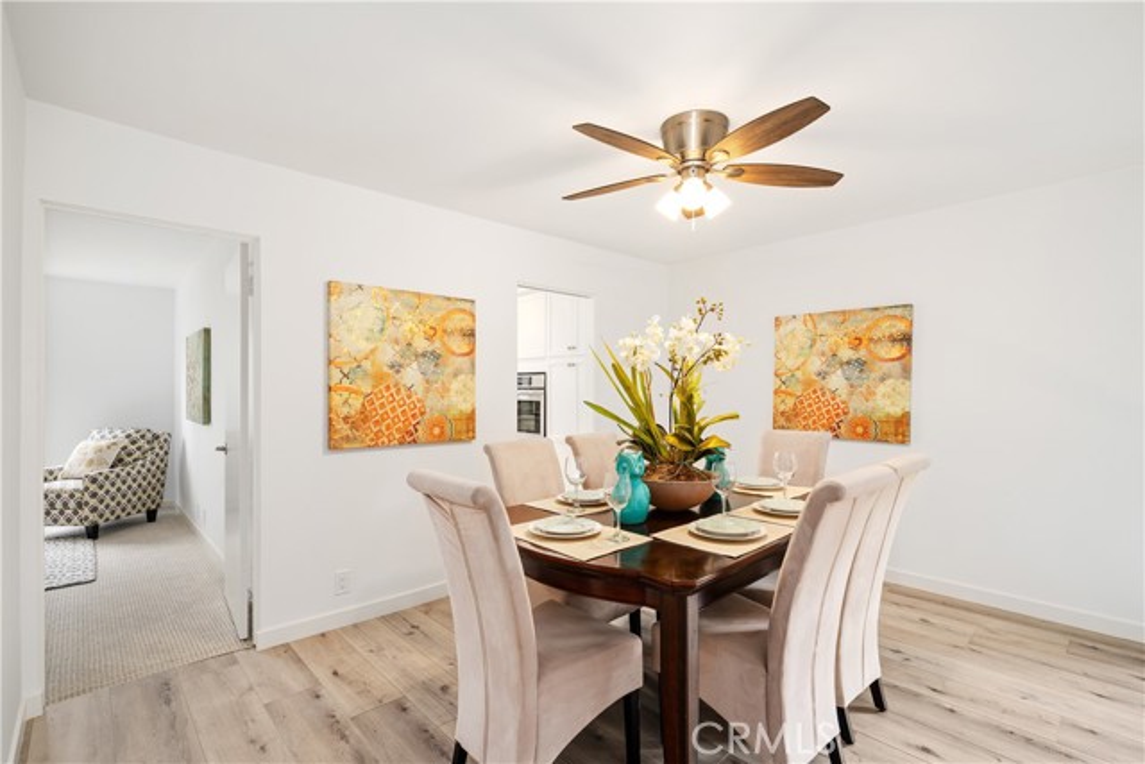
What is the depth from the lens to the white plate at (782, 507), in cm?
217.6
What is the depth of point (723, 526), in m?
1.83
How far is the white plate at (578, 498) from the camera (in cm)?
234.2
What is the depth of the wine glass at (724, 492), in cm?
241.5
